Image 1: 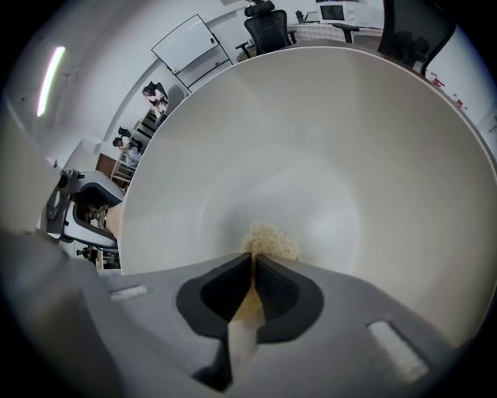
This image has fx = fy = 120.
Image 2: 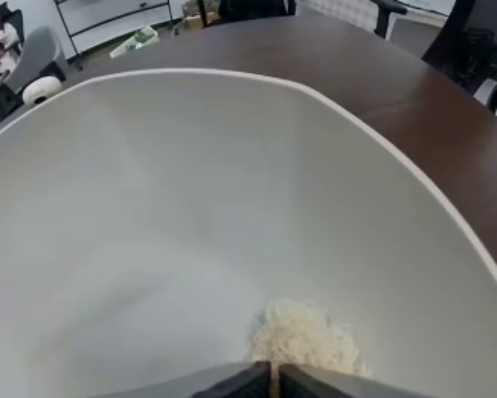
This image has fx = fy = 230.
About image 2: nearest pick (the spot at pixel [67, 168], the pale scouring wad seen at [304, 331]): The pale scouring wad seen at [304, 331]
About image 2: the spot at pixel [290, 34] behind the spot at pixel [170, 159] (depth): 27 cm
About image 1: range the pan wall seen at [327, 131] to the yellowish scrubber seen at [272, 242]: 13 cm
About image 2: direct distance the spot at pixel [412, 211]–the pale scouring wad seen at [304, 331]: 7 cm
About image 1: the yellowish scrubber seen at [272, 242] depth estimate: 11 cm
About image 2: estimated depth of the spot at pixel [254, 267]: 13 cm
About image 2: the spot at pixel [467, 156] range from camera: 21 cm
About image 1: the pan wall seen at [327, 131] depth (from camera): 10 cm
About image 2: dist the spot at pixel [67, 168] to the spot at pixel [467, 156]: 38 cm
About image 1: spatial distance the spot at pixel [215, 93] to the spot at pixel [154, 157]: 11 cm
